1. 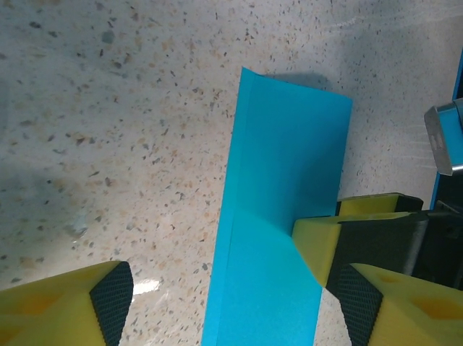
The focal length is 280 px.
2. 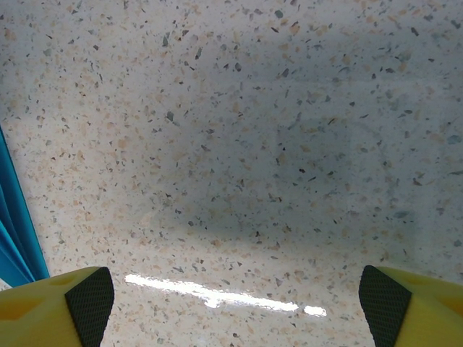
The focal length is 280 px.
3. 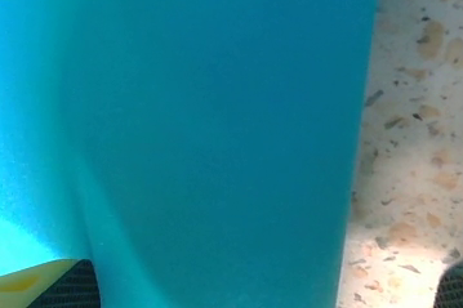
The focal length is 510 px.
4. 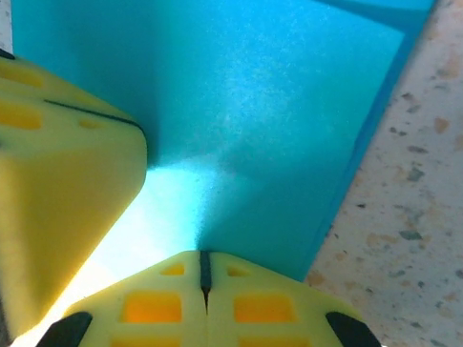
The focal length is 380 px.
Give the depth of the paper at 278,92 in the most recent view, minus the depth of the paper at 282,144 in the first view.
-102mm
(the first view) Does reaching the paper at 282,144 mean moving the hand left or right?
right
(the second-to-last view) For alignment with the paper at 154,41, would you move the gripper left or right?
left
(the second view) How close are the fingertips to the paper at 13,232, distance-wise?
129mm
